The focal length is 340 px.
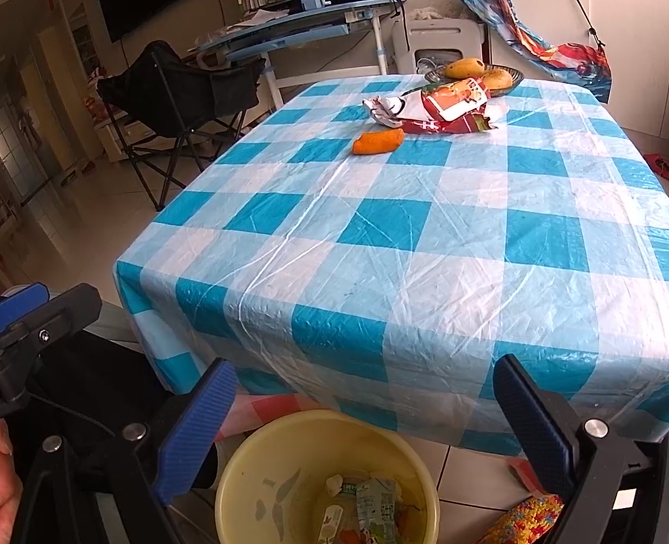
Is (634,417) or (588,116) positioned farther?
(588,116)

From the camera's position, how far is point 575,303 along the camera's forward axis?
142mm

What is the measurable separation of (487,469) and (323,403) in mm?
351

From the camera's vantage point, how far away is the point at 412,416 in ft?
0.740

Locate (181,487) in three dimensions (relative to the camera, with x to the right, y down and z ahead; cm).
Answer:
(-4.0, 5.4, 6.6)

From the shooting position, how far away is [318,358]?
0.201m

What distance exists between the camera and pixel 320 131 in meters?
0.381

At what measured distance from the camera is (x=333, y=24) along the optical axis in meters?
0.940

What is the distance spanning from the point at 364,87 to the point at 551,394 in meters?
0.522

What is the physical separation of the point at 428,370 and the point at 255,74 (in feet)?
4.174

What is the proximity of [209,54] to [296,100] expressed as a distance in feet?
4.290

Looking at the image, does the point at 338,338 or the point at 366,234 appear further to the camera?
the point at 366,234

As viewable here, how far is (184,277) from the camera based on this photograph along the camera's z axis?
234 millimetres

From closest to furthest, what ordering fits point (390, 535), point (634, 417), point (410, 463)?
point (634, 417), point (410, 463), point (390, 535)

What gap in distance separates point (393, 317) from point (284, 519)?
36.8cm

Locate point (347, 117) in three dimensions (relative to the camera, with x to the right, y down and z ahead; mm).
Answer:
(13, -197, 397)

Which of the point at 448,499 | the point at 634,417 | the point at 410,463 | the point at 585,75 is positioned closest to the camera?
the point at 634,417

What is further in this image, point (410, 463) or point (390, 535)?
point (390, 535)

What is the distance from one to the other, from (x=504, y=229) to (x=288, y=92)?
69.15 inches

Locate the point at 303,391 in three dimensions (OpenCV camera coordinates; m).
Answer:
(-0.028, 0.105, 0.282)

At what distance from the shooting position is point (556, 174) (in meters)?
0.224

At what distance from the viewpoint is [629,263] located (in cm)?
14.5

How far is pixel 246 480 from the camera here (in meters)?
0.304
